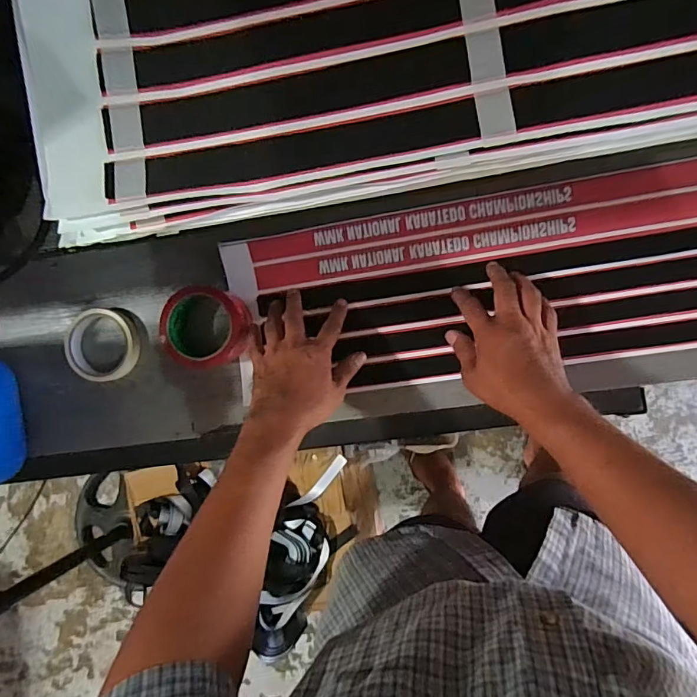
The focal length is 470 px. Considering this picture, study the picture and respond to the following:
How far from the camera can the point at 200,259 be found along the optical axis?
1.954 feet

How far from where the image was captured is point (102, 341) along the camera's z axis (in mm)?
631

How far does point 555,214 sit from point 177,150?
0.437 m

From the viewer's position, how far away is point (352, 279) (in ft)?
1.947

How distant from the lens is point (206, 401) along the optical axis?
0.612m

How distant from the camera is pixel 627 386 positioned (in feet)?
1.851

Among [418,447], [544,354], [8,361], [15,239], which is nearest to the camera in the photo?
[15,239]

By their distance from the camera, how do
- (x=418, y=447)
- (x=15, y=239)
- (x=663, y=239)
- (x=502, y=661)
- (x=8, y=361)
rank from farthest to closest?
(x=418, y=447)
(x=8, y=361)
(x=663, y=239)
(x=15, y=239)
(x=502, y=661)

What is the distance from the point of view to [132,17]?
0.286m

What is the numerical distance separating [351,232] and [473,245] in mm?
148

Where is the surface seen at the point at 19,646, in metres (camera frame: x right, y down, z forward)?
(-1.139, 1.031, 1.633)

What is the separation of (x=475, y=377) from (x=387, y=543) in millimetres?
258

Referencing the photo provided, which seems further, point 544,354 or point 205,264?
point 205,264

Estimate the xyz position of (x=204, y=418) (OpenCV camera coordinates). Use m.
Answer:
(-0.188, 0.092, 0.616)

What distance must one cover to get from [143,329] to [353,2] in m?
0.474

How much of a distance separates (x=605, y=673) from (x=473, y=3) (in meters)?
0.387

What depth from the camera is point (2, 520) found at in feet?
5.363

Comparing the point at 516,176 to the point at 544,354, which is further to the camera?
the point at 516,176

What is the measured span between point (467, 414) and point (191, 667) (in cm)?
39.6

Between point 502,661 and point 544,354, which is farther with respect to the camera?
point 544,354

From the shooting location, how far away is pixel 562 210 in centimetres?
54.8

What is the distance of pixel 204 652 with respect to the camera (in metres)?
0.330

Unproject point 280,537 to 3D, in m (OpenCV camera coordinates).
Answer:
(-0.142, 0.394, 0.984)
